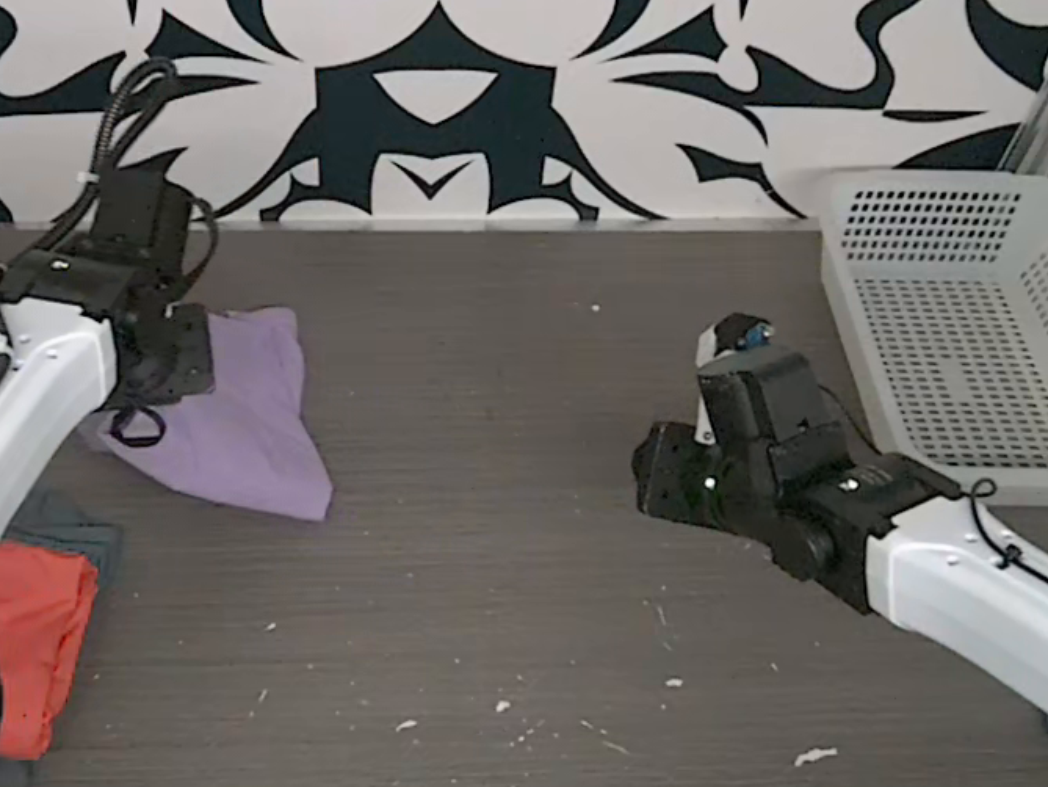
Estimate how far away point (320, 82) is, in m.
1.149
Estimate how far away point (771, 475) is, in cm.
67.8
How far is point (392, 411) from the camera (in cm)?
107.8
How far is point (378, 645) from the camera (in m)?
0.945
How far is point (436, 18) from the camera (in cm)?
109.9
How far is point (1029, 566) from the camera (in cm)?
55.5
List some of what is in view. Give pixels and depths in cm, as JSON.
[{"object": "white plastic basket", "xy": [1001, 344], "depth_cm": 113.9}]
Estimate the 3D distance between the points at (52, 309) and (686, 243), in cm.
79.0
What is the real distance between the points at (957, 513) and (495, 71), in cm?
67.3
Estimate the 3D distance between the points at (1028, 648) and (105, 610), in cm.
68.0
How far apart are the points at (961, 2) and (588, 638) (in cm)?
67.2
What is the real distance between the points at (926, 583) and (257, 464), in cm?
53.7
